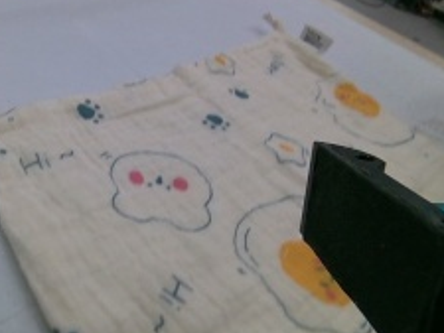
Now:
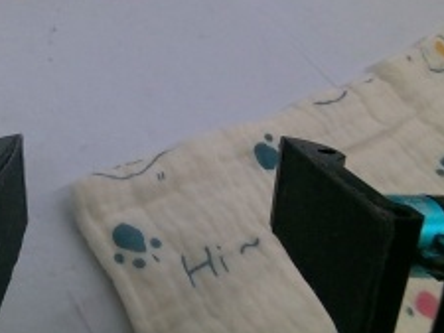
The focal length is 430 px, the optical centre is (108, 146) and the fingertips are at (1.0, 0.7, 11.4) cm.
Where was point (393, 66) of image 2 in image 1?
[184, 68]
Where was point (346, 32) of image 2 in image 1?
[154, 50]
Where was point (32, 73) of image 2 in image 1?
out of view
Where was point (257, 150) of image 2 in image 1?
[79, 108]
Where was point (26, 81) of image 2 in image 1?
out of view
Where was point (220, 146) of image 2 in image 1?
[53, 105]
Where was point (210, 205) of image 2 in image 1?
[42, 135]
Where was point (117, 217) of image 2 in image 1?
out of view
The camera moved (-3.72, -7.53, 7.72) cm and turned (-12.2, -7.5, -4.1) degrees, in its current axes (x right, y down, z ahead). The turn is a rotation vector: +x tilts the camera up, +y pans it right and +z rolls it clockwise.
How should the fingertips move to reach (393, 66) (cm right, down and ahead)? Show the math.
Same point in image 1: (184, 68)
Lens distortion: small
Corrected for the turn = (184, 68) rotated by (12.2, 7.5, 4.1) degrees = (260, -28)
Parallax in x = 260 − 393 = -133 px
Pixels from centre = 260 − 108 = 152 px
Depth = (focal length × move right − pixels from centre × move ahead) / parallax = (430 × (-3.72) − 152 × 7.72) / (-133) = (-1599.6 − 1173.44) / (-133) = -2773.04 / (-133) = 20.8 cm
Right of the camera = (x − centre x) × depth / focal length = (393 − 108) × 20.8 / 430 = 13.8 cm
Down from the camera = (y − centre y) × depth / focal length = (66 − 146) × 20.8 / 430 = -3.9 cm
From the fingertips = (right, down, depth) − fingertips = (13.8, -3.9, 20.8) − (1.0, 0.7, 11.4) = (12.8, -4.6, 9.4) cm
Between the fingers? no
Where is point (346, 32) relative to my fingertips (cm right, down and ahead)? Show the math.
Same point in image 1: (154, 50)
Lens distortion: small
Corrected for the turn = (154, 50) rotated by (12.2, 7.5, 4.1) degrees = (229, -50)
Parallax in x = 229 − 346 = -117 px
Pixels from centre = 229 − 108 = 121 px
Depth = (focal length × move right − pixels from centre × move ahead) / parallax = (430 × (-3.72) − 121 × 7.72) / (-117) = (-1599.6 − 934.12) / (-117) = -2533.72 / (-117) = 21.7 cm
Right of the camera = (x − centre x) × depth / focal length = (346 − 108) × 21.7 / 430 = 12.0 cm
Down from the camera = (y − centre y) × depth / focal length = (32 − 146) × 21.7 / 430 = -5.8 cm
From the fingertips = (right, down, depth) − fingertips = (12.0, -5.8, 21.7) − (1.0, 0.7, 11.4) = (11.0, -6.5, 10.3) cm
Between the fingers? no
